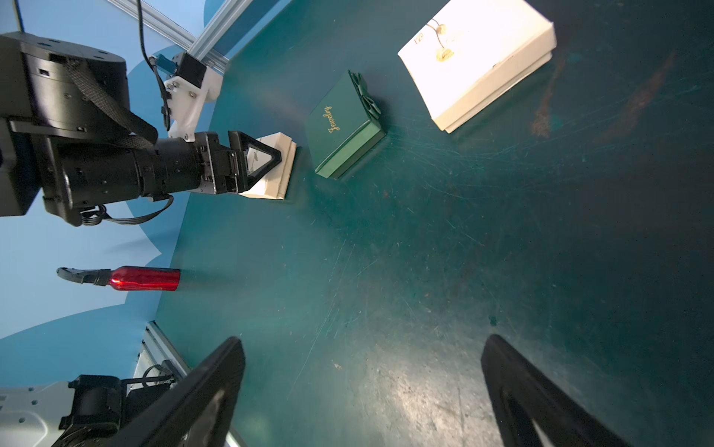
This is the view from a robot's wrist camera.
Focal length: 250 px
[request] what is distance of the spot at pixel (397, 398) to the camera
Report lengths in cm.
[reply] The camera is 19.9 centimeters from the spot at pixel (397, 398).
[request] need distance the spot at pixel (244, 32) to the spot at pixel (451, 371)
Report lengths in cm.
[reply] Straight line: 82.9 centimeters.
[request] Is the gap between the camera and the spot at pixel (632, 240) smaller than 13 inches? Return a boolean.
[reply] true
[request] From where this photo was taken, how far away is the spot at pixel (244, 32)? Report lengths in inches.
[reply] It's about 26.3 inches away.
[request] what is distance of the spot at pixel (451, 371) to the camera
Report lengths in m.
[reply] It's about 0.179 meters away.
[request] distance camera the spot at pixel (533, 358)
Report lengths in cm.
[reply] Looks like 15.2 centimeters.
